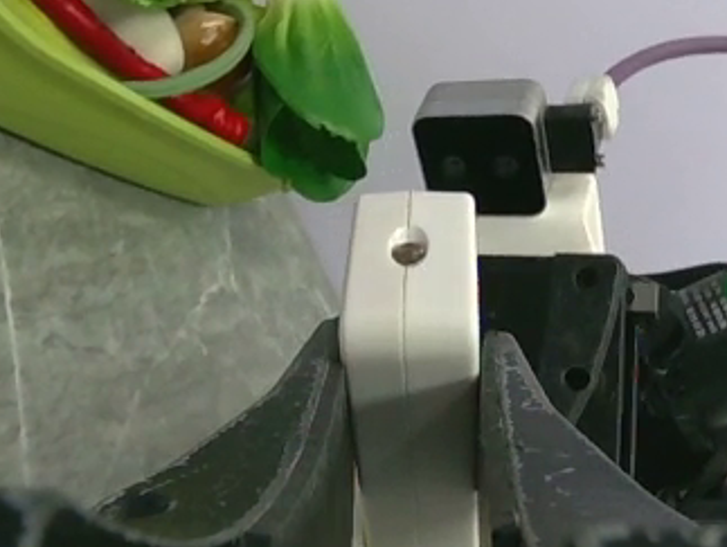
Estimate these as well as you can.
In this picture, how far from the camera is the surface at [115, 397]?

roughly 489 millimeters

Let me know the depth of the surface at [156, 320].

roughly 557 millimeters

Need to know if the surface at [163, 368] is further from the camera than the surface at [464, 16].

nope

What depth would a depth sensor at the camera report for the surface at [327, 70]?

roughly 592 millimeters

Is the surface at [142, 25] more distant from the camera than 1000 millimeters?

nope

